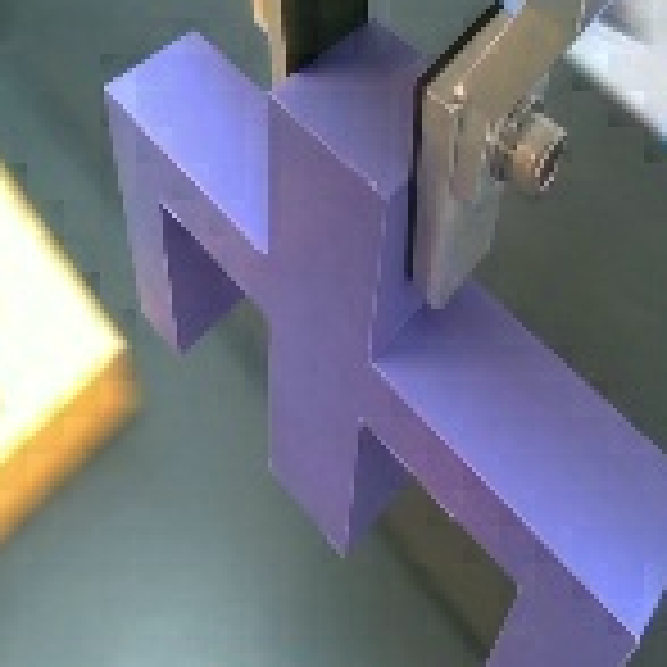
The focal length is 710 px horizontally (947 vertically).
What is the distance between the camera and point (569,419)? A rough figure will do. 145 mm
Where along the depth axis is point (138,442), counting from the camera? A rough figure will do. 428 mm
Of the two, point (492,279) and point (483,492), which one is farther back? Point (492,279)
